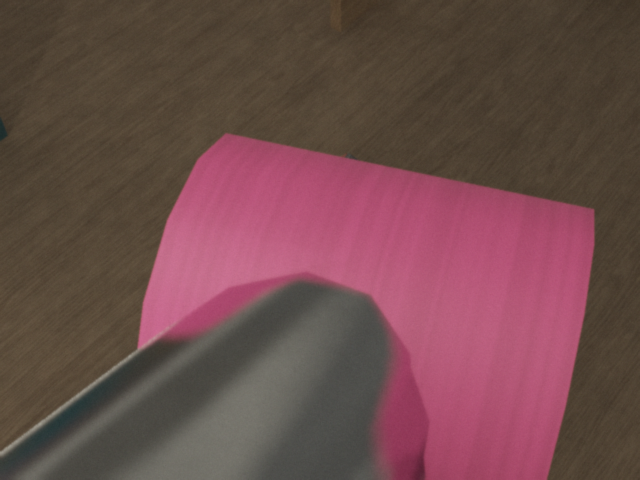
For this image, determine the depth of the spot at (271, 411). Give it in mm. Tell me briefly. Around 213 millimetres.
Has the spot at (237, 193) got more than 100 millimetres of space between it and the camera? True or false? true
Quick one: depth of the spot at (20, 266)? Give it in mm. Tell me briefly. I'd estimate 1846 millimetres.
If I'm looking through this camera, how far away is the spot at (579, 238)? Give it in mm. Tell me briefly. 259 millimetres.
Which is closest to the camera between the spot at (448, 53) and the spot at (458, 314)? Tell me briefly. The spot at (458, 314), by the look of it.
